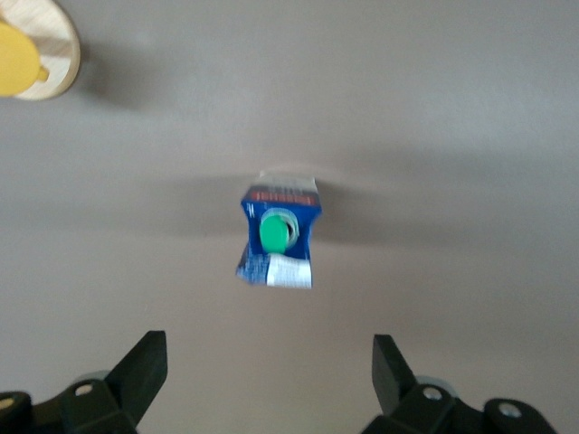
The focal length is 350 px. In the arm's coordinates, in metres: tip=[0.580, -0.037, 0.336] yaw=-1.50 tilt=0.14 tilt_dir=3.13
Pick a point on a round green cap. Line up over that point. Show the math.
Round green cap: at (274, 231)
Going straight down, the gripper lands at: (282, 255)
Error right in the picture ≈ -0.005 m
Error up in the picture ≈ 0.023 m
Picture right, in the arm's axes = (cos(yaw), sin(yaw)) = (cos(-1.50), sin(-1.50)) = (0.071, -0.997)
Picture up, in the arm's axes = (-sin(yaw), cos(yaw)) = (0.997, 0.071)
Move = error right * picture right + error up * picture up = -0.005 * (0.071, -0.997) + 0.023 * (0.997, 0.071) = (0.023, 0.007) m
New position = tip + move = (0.580, -0.037) + (0.023, 0.007) = (0.603, -0.030) m
Distance to move = sqrt(0.023^2 + 0.007^2) = 0.024 m
Lined up before the move (within 0.02 m)? 0.024 >= 0.02, so no
